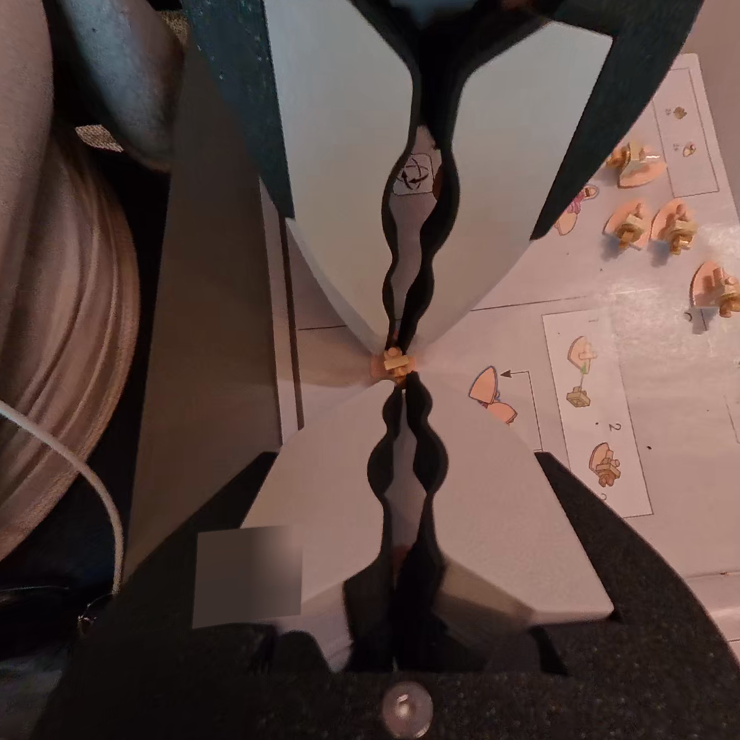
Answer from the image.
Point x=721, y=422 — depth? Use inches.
5.4 in
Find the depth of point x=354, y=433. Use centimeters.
10.0 cm
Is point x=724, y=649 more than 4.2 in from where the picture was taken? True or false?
false
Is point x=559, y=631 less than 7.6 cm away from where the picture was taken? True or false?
true
